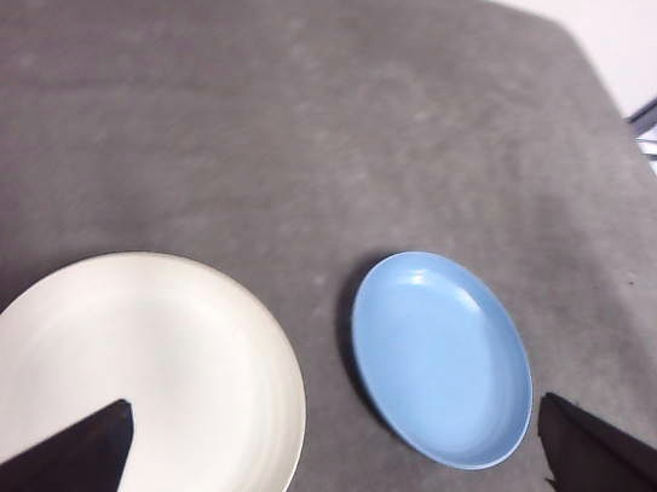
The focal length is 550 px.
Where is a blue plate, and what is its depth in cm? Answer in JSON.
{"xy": [438, 345], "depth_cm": 51.8}
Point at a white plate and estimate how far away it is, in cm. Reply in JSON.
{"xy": [155, 330], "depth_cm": 38.9}
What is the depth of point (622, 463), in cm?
9.0
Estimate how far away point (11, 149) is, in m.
0.39
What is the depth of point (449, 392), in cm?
49.9
